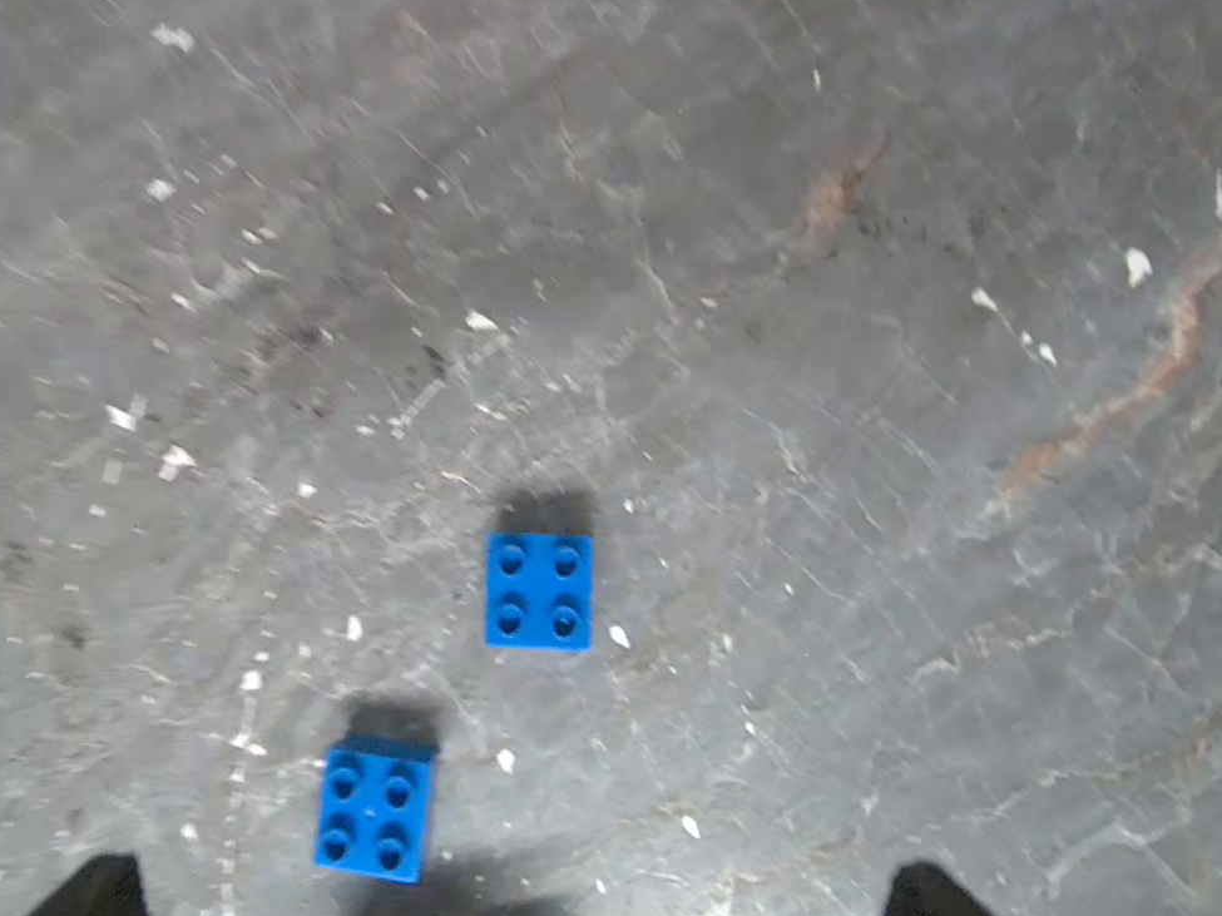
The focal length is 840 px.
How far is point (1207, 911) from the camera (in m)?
0.24
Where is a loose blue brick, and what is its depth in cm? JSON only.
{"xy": [379, 808], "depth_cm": 24.6}
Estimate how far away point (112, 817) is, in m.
0.27
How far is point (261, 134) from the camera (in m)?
0.29
